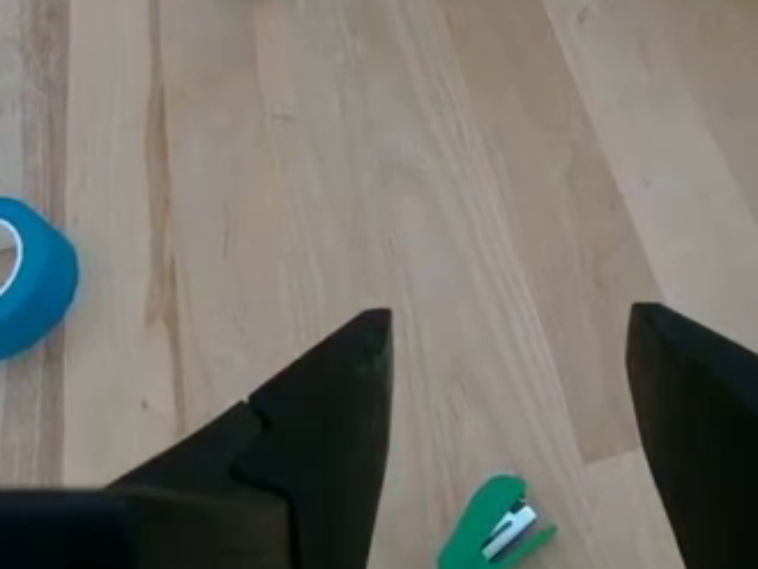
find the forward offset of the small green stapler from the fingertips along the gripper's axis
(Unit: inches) 3.6
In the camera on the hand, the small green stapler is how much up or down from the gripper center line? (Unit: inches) down by 5.0
